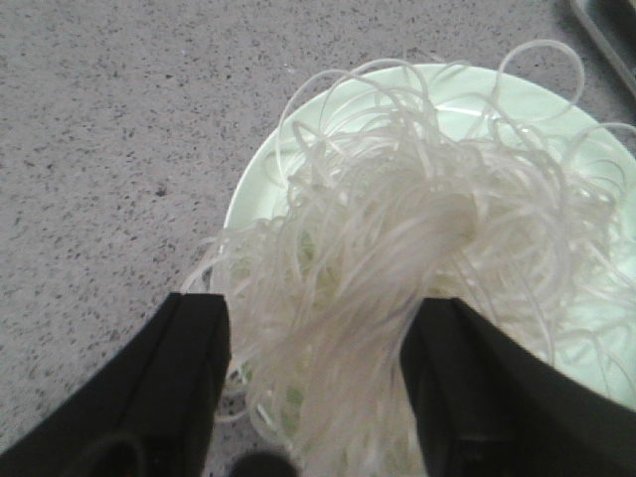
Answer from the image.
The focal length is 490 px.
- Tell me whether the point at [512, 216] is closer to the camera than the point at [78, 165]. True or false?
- True
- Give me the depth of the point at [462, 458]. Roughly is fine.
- 76 millimeters
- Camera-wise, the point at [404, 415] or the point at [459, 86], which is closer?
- The point at [404, 415]
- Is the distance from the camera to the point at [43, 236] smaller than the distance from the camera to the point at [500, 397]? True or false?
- False
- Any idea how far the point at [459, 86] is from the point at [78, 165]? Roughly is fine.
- 185 millimeters
